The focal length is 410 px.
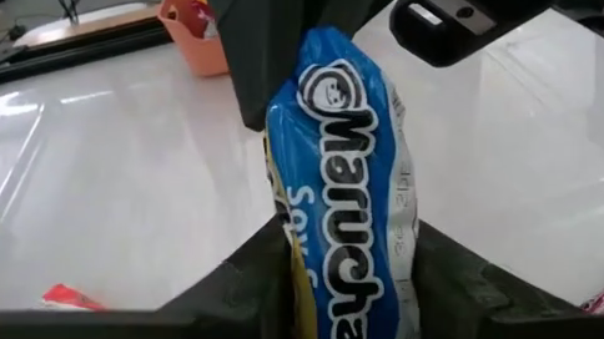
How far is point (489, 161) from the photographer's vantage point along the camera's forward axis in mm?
310

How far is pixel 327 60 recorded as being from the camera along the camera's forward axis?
0.285ft

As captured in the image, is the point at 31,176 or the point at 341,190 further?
the point at 31,176

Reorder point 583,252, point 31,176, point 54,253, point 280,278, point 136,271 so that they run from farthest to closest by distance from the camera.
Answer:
point 31,176
point 54,253
point 136,271
point 583,252
point 280,278

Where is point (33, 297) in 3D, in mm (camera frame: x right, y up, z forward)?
(-193, -92, 291)

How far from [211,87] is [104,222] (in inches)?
7.83

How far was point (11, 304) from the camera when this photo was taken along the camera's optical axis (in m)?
0.29

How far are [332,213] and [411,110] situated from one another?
315mm

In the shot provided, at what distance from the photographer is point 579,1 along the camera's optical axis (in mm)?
643

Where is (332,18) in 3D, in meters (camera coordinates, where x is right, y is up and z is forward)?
(0.007, 0.037, 0.098)

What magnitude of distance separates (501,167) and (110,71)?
0.49 metres

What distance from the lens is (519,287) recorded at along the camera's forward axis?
65mm

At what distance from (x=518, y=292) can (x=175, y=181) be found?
0.33 metres

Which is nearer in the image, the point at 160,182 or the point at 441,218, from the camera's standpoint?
the point at 441,218

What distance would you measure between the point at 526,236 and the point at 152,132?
34.9cm

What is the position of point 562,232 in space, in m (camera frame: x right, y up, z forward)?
(0.167, -0.041, 0.255)

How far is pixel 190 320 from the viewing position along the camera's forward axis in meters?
0.04

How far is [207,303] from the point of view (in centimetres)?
6.1

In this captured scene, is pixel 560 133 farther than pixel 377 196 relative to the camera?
Yes

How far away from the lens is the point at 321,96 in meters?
0.08

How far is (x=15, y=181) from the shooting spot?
396mm

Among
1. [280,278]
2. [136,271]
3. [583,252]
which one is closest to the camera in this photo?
[280,278]

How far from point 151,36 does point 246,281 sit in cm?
58.5
